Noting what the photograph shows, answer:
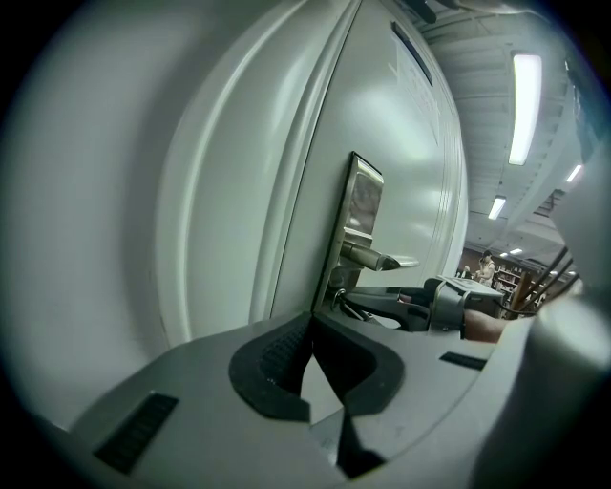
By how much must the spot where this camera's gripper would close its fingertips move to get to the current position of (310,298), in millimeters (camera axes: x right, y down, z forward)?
(-5, 21, 78)

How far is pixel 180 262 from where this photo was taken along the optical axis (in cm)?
8.1

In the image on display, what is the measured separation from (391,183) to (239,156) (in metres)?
0.245

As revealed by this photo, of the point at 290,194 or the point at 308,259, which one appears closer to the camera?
the point at 290,194

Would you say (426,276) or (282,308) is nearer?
(282,308)

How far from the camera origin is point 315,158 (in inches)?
5.62

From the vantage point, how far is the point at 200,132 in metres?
0.067

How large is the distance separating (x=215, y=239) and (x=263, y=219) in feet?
0.146

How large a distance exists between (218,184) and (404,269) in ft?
1.404

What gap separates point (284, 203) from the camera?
135 mm

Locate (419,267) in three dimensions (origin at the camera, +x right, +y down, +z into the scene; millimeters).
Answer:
(388, 85, 427)

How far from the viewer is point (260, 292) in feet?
0.468

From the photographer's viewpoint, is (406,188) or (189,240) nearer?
(189,240)

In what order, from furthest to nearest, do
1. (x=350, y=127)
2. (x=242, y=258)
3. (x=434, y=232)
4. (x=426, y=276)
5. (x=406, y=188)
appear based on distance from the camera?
(x=426, y=276)
(x=434, y=232)
(x=406, y=188)
(x=350, y=127)
(x=242, y=258)

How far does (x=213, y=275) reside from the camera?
10.2cm

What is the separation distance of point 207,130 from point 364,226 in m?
0.195

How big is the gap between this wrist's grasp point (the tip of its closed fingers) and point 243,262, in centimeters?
7.5

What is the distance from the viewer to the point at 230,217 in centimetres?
10.2

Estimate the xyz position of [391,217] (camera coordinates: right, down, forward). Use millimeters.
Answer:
(157, -50, 247)

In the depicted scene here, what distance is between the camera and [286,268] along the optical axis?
0.518ft

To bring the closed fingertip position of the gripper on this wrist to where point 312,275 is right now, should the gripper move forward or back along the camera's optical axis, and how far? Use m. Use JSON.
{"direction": "forward", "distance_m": 0.070}

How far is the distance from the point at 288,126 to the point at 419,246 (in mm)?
460

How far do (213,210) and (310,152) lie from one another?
11.2 cm

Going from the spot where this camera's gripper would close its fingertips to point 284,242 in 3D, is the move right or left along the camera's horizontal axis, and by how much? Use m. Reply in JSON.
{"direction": "left", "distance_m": 0.033}

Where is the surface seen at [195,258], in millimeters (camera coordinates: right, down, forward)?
(-82, 11, 89)

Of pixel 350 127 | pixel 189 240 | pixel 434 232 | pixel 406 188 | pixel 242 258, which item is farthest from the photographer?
pixel 434 232

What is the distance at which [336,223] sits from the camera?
177mm
